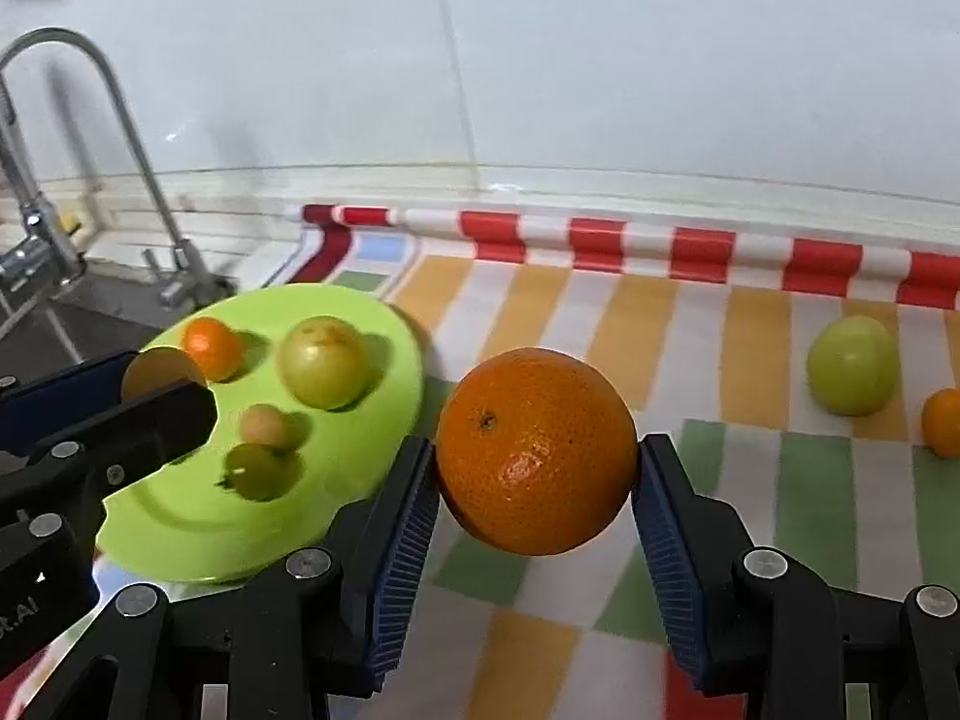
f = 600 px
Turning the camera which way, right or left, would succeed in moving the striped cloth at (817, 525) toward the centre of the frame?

right

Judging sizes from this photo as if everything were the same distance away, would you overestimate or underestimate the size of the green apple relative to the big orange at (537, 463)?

underestimate

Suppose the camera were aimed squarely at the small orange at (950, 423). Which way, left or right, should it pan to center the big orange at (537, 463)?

left

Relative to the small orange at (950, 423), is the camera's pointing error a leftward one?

yes

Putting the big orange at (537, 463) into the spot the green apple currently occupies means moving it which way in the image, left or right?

right

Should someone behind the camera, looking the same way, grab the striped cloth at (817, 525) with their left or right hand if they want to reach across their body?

left

